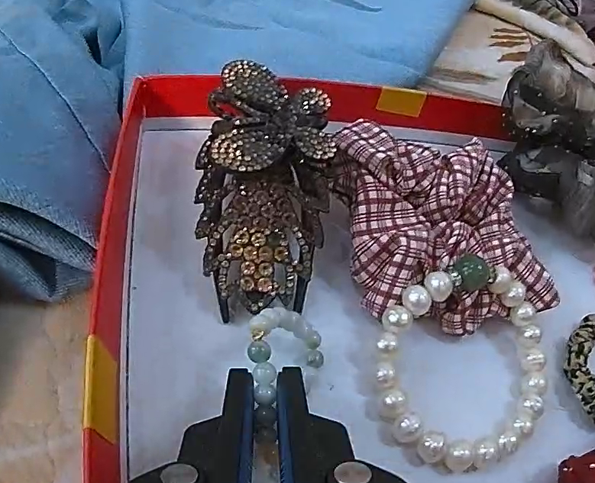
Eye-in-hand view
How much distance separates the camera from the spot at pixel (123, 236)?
Around 15.0 centimetres.
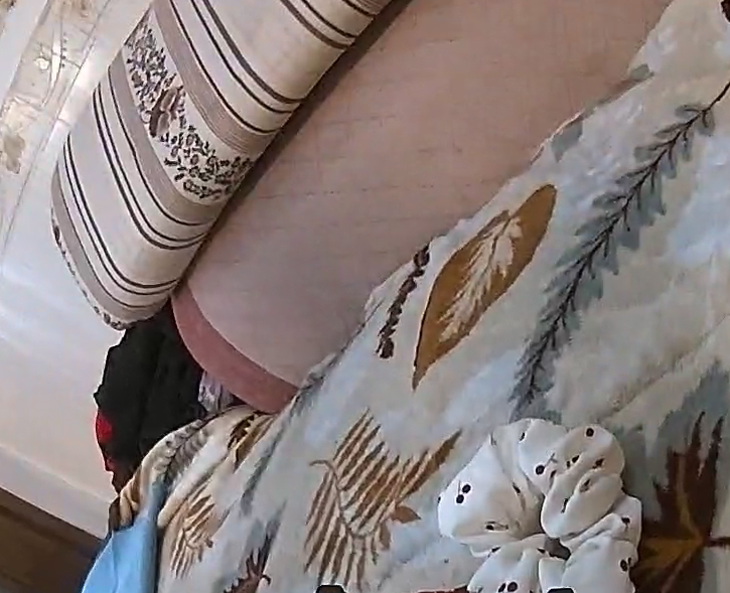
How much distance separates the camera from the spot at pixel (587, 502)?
Around 20.3 centimetres.
